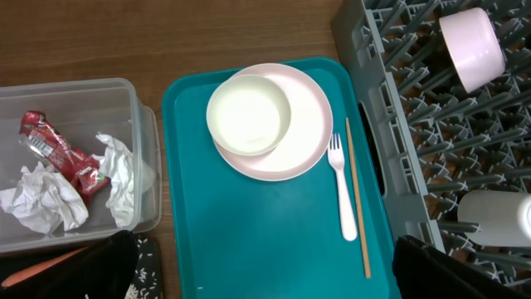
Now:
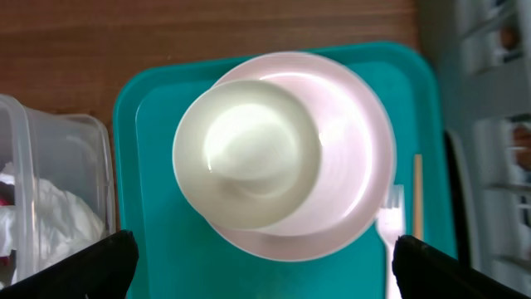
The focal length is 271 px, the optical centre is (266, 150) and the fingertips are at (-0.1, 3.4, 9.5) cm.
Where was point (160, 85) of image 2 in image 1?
[189, 86]
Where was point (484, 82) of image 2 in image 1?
[368, 69]
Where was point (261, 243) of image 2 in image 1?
[257, 172]
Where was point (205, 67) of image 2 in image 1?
[216, 74]
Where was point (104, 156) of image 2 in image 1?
[155, 131]
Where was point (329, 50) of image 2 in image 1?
[290, 62]
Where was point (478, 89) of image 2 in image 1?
[366, 73]
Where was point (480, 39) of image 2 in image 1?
[363, 49]
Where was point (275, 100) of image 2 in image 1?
[264, 87]
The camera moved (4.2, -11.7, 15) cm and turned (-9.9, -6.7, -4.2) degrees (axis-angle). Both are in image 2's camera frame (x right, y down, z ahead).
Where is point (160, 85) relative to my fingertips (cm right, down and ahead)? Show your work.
Match in image 1: (189, 86)
Lens distortion: small
Without the rotation = (189, 86) rotated by (9.9, 6.7, 4.2) degrees = (226, 32)
Disparity in x = 226 - 160 = 66 px
Pixels from centre = 226 - 266 = -40 px
Depth = (focal length * move right - pixels from centre * move ahead) / disparity = (271 * 4.2 - (-40) * 15) / 66 = (1138.2 - (-600)) / 66 = 1738.2 / 66 = 26.3 cm
Right of the camera = (x - centre x) * depth / focal length = (160 - 266) * 26.3 / 271 = -10.3 cm
Down from the camera = (y - centre y) * depth / focal length = (85 - 150) * 26.3 / 271 = -6.3 cm
From the fingertips = (right, down, depth) - fingertips = (-10.3, -6.3, 26.3) - (-0.1, 3.4, 9.5) = (-10.2, -9.7, 16.8) cm
Is that point where the fingertips would close? no
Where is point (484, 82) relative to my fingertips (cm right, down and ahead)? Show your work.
Match in image 1: (368, 69)
Lens distortion: small
Without the rotation = (368, 69) rotated by (9.9, 6.7, 4.2) degrees = (423, 18)
Disparity in y = 18 - 82 = -64 px
Pixels from centre = 18 - 150 = -132 px
Depth = (focal length * move down - pixels from centre * move ahead) / disparity = (271 * (-11.7) - (-132) * 15) / (-64) = (-3170.7 - (-1980)) / (-64) = -1190.7 / (-64) = 18.6 cm
Right of the camera: about 15.2 cm
Down from the camera: about -4.7 cm
From the fingertips = (right, down, depth) - fingertips = (15.2, -4.7, 18.6) - (-0.1, 3.4, 9.5) = (15.3, -8.1, 9.1) cm
Is that point where the fingertips would close? no
